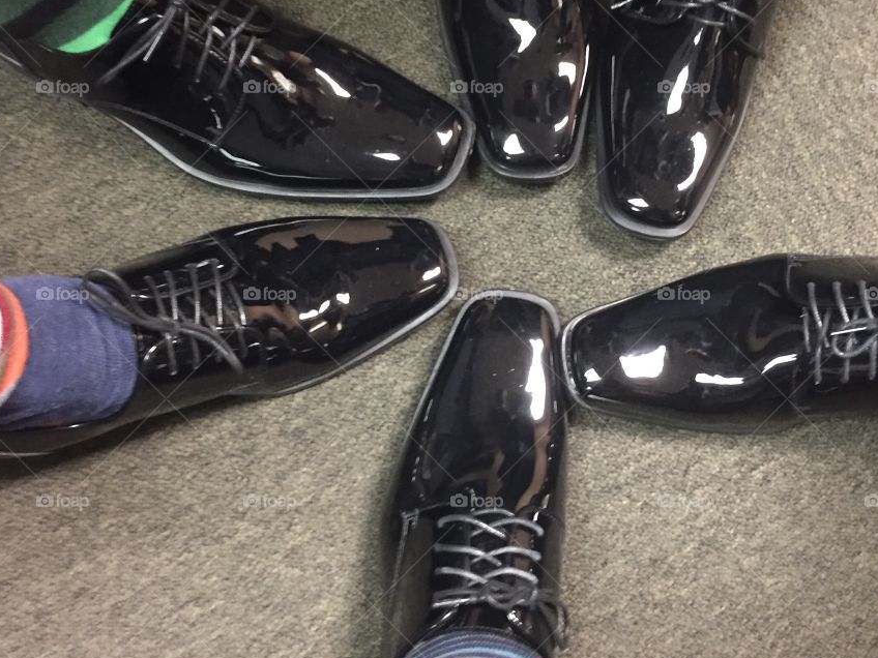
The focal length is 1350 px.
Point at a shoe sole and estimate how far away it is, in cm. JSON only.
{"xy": [283, 189], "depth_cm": 81.5}
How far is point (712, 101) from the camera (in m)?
0.797
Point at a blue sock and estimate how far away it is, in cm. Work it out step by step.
Pixel: (66, 358)
Edge pixels: (66, 422), (68, 279)
Size in pixels = sqrt((68 - 66)**2 + (422 - 279)**2) = 143 px
Actual size ~ 7.6 cm
Depth = focal length * actual size / size in pixels = 1350 * 7.6 / 143 = 71.7 cm
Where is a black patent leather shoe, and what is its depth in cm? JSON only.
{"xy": [254, 94], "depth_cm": 77.9}
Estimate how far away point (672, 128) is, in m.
0.792
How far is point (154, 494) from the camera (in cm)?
81.4
